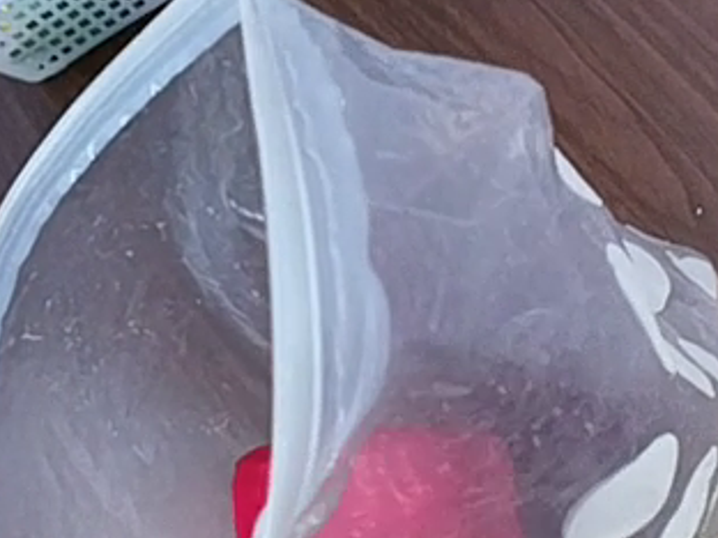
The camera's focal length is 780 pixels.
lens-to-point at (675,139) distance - 13 inches
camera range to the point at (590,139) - 14 inches
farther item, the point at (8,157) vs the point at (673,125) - the point at (8,157)
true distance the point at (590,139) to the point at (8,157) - 13 inches
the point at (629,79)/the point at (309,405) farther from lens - the point at (629,79)
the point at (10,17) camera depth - 14 inches
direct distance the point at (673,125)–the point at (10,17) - 13 inches
